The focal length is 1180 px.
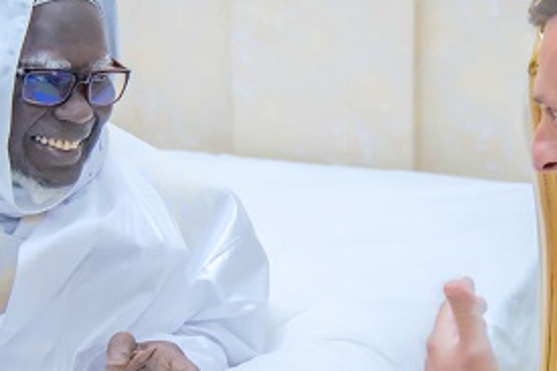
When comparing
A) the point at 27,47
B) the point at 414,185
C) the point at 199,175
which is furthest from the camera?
the point at 414,185

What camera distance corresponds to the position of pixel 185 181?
2398 mm

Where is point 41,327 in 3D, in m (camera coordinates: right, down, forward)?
(-0.39, 0.23, 1.95)

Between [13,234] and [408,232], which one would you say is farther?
[408,232]

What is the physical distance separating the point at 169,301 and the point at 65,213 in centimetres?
26

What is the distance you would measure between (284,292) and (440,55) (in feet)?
4.33

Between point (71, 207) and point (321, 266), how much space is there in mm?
740

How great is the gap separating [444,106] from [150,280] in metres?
1.69

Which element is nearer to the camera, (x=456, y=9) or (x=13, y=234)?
(x=13, y=234)

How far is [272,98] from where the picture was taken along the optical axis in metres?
3.67

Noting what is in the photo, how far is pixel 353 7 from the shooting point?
3490 millimetres

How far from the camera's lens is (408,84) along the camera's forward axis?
3506 millimetres

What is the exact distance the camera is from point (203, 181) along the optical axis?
94.3 inches

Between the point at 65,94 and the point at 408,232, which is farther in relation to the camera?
the point at 408,232

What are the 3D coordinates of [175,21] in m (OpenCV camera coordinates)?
(-0.33, -0.52, 3.80)

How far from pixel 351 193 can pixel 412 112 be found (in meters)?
0.48

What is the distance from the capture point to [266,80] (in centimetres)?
365

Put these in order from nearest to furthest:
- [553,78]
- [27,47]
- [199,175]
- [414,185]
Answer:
[553,78] < [27,47] < [199,175] < [414,185]

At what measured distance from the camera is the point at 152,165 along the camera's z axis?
242cm

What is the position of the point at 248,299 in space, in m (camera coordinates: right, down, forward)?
(-0.06, 0.21, 2.21)

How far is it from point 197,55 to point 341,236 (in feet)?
3.89

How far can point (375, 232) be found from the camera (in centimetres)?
285

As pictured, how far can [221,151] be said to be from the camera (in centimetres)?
390
